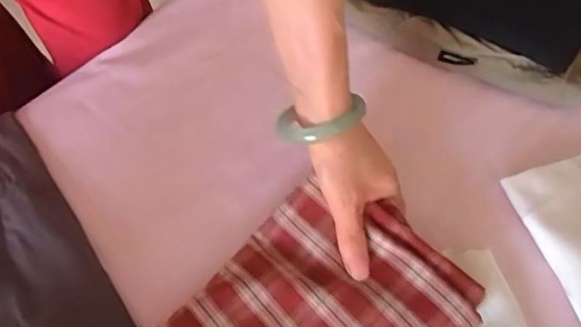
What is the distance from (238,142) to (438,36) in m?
0.22

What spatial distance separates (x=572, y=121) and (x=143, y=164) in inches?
15.71

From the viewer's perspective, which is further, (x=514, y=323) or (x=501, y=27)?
(x=501, y=27)

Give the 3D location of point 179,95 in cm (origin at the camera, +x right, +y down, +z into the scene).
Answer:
(-10.6, -6.7, 54.1)

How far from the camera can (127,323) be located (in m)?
0.42

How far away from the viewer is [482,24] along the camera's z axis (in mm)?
540

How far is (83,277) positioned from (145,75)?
21.1 centimetres

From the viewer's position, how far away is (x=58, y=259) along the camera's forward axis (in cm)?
44.0

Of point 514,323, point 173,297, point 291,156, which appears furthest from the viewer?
point 291,156

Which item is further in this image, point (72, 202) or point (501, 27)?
point (501, 27)

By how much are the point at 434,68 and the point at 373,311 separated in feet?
0.84

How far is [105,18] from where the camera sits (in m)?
0.54

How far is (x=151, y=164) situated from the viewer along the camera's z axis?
508 millimetres

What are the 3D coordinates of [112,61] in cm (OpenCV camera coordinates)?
(-17.6, -10.3, 56.2)

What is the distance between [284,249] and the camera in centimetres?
42.0

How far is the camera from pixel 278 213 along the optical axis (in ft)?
1.39

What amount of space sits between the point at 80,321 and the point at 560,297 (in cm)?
36.8

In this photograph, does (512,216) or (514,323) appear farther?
(512,216)

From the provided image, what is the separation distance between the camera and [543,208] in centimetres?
42.7

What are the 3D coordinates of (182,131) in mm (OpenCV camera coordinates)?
(-100, -31, 523)

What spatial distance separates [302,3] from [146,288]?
0.838ft

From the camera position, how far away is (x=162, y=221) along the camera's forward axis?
477 mm

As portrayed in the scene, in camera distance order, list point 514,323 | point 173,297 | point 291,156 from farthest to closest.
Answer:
point 291,156
point 173,297
point 514,323
